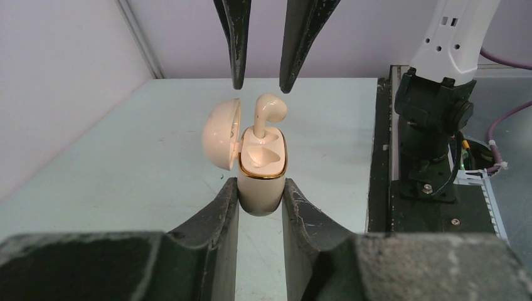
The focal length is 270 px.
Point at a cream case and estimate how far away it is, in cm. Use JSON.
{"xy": [262, 166], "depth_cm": 12.1}
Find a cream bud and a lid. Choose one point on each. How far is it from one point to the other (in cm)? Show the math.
Cream bud: at (268, 114), depth ≈ 14.4 cm
Lid: at (219, 135), depth ≈ 11.1 cm
Offset in the image plane ≈ 2.4 cm
Depth offset = 14.4 - 11.1 = 3.3 cm
Distance = √(offset in the image plane² + depth offset²) = √(2.4² + 3.3²) = 4.1 cm
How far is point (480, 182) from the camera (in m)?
0.386
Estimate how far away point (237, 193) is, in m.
0.127
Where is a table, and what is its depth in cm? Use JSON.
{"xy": [125, 175], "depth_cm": 54.6}
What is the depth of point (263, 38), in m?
0.720
